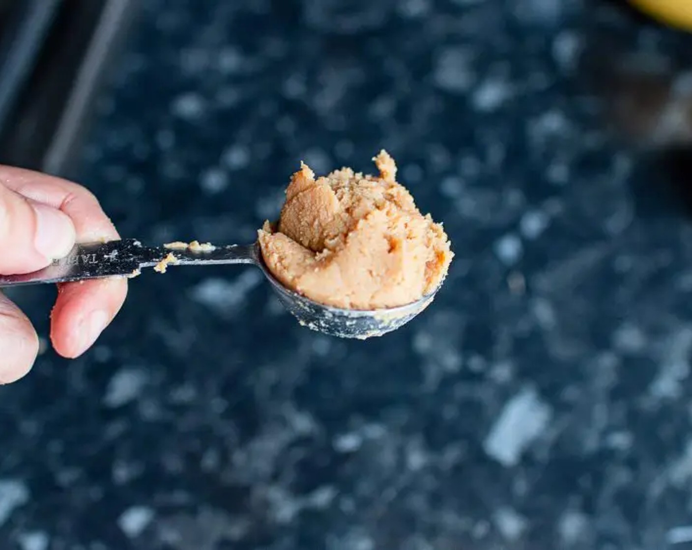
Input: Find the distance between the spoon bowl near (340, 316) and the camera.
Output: Looks like 0.30 m.
